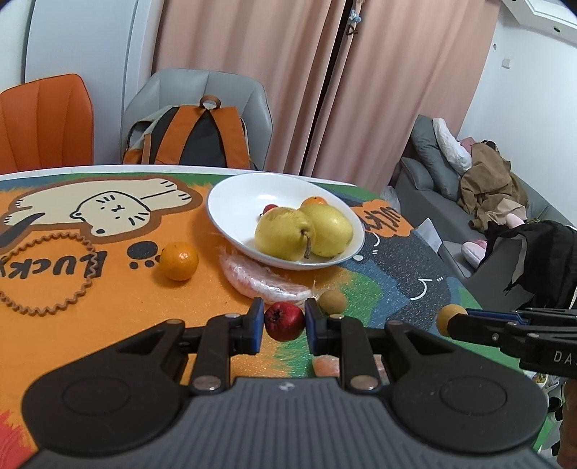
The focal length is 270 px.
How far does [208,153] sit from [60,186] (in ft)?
1.33

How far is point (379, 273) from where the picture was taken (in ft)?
1.16

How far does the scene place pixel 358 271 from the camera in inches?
13.59

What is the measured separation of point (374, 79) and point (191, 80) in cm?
126.3

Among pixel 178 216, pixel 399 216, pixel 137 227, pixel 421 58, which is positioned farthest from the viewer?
pixel 421 58

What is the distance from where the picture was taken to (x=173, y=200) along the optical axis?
1.225 ft

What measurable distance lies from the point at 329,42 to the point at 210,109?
1.03 meters

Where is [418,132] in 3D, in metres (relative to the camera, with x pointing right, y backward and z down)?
(1.088, -1.878, -0.885)

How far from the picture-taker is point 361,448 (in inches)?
1.52

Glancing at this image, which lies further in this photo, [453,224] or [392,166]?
[392,166]

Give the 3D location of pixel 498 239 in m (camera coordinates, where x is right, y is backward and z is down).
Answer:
(0.813, -0.785, -0.004)

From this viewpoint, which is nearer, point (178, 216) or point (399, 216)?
point (178, 216)

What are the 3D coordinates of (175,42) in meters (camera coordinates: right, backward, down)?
(-0.579, -1.033, -1.037)

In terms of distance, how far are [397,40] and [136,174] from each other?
5.892ft

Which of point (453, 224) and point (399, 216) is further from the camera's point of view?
point (453, 224)

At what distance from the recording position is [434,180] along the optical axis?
1836mm

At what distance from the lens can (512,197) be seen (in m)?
1.52

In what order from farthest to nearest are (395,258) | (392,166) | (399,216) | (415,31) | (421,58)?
(392,166) → (421,58) → (415,31) → (399,216) → (395,258)

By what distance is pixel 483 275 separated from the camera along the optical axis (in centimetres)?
84.6

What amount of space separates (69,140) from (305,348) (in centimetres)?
100.7

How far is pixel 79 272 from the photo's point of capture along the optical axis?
0.738 ft

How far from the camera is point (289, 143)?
1.60 m

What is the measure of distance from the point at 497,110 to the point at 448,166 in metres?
1.03
